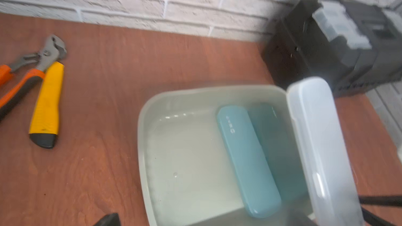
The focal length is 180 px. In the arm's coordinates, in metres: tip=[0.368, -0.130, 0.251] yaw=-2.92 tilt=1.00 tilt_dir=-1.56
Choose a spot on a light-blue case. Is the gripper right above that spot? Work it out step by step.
Light-blue case: pixel (246, 156)
Where the gripper would land: (162, 220)
Error right in the picture ≈ 0.155 m
Error up in the picture ≈ 0.104 m
Picture right, in the arm's axes = (cos(yaw), sin(yaw)) = (cos(-2.92), sin(-2.92)) = (-0.976, -0.220)
Picture up, in the arm's axes = (-sin(yaw), cos(yaw)) = (0.220, -0.976)
Move = error right × picture right + error up × picture up = 0.155 × (-0.976, -0.220) + 0.104 × (0.220, -0.976) = (-0.128, -0.136) m
New position = tip + move = (0.368, -0.130) + (-0.128, -0.136) = (0.240, -0.266) m
Distance to move = √((-0.128)² + (-0.136)²) = 0.187 m
Lined up (within 0.02 m)? 0.187 ≥ 0.02, so no
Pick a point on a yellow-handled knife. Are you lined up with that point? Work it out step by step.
Yellow-handled knife: pixel (46, 101)
Where the gripper would land: (162, 220)
Error right in the picture ≈ -0.209 m
Error up in the picture ≈ 0.163 m
Picture right, in the arm's axes = (cos(yaw), sin(yaw)) = (cos(-2.92), sin(-2.92)) = (-0.976, -0.220)
Picture up, in the arm's axes = (-sin(yaw), cos(yaw)) = (0.220, -0.976)
Move = error right × picture right + error up × picture up = -0.209 × (-0.976, -0.220) + 0.163 × (0.220, -0.976) = (0.240, -0.113) m
New position = tip + move = (0.368, -0.130) + (0.240, -0.113) = (0.608, -0.243) m
Distance to move = √(0.240² + (-0.113)²) = 0.265 m
Lined up (within 0.02 m)? 0.265 ≥ 0.02, so no
